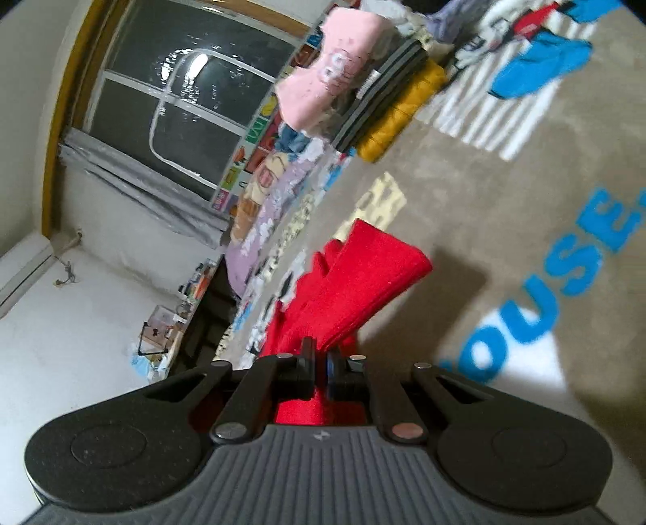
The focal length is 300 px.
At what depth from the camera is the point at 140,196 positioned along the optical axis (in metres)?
1.654

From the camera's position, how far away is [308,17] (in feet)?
3.966

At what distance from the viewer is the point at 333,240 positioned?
1.266 ft

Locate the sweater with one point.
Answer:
(363,282)

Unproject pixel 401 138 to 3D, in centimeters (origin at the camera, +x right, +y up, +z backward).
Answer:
(11.1, 18.2, -36.9)

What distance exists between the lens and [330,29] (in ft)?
1.146

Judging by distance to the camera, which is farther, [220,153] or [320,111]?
[220,153]

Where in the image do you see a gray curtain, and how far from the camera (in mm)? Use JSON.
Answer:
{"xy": [141, 194], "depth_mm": 1653}

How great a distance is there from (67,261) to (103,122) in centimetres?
117.1

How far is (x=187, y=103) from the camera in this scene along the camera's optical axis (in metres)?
1.497

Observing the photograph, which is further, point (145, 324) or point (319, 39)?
point (145, 324)

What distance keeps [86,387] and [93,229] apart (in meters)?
1.304

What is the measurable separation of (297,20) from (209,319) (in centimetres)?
220.3

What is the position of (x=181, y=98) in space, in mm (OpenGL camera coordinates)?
(-843, 1060, -1475)

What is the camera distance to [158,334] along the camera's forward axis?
185.3 centimetres

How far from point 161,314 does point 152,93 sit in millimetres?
1606

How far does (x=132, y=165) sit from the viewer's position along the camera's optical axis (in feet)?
5.336

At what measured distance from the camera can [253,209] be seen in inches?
57.26

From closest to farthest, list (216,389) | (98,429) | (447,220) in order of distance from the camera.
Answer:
1. (98,429)
2. (216,389)
3. (447,220)

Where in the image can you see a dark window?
(194, 100)
